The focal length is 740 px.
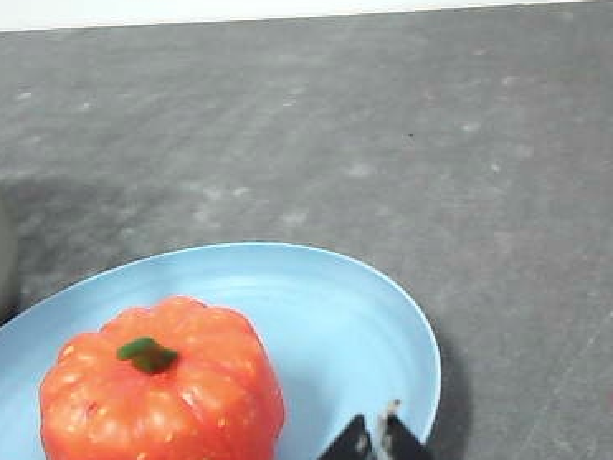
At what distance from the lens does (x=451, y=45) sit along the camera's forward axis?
2.122ft

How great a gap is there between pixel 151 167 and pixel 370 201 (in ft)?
0.560

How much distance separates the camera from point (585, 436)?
0.845 feet

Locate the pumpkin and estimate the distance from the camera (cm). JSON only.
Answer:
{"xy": [161, 411], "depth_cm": 22.7}

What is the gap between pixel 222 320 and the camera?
26.0cm

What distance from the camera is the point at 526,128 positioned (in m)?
0.483

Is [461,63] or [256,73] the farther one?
[256,73]

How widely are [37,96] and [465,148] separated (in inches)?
16.11

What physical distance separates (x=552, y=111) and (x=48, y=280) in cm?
33.2

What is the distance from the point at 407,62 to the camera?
62.7cm

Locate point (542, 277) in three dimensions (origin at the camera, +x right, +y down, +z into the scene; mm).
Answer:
(111, 22, 343)

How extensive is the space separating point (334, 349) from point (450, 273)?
0.252 feet

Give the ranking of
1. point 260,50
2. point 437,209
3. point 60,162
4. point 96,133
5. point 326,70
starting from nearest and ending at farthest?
point 437,209 → point 60,162 → point 96,133 → point 326,70 → point 260,50

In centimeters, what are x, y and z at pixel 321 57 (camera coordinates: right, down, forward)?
(1.4, -15.2, 67.4)

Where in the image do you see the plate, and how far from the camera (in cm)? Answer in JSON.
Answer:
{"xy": [331, 311], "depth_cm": 33.5}

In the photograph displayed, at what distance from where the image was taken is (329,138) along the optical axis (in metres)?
0.522

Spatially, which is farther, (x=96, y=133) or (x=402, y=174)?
(x=96, y=133)

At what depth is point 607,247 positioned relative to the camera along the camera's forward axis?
353 mm

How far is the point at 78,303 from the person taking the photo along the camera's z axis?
13.91 inches
